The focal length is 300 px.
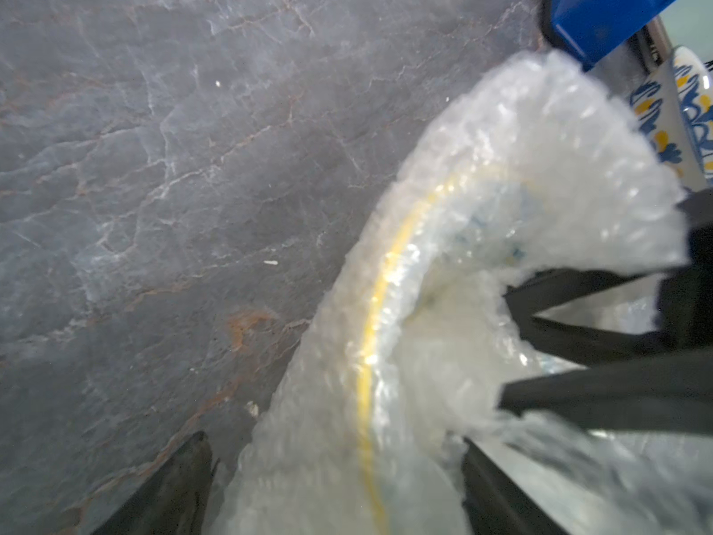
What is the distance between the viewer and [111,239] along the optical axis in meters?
0.091

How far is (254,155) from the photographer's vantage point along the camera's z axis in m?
0.121

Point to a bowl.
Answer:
(456, 240)

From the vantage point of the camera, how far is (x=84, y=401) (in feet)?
0.268

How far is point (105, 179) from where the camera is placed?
92 millimetres

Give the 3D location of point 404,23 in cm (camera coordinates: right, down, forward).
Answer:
(2.7, -13.4, 18.0)

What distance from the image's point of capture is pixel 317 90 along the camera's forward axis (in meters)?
0.142

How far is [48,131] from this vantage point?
0.085 m

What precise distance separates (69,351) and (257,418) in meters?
0.063

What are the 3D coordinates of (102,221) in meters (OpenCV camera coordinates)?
(-0.084, -0.014, 0.090)

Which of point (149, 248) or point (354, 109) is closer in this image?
point (149, 248)

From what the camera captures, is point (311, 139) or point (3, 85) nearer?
point (3, 85)

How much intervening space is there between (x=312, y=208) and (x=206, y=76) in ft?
0.212

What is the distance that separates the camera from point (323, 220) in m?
0.134

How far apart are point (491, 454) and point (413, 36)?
0.666ft

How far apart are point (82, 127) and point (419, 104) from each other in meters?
0.160

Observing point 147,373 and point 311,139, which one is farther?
point 311,139

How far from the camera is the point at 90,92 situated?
0.304ft
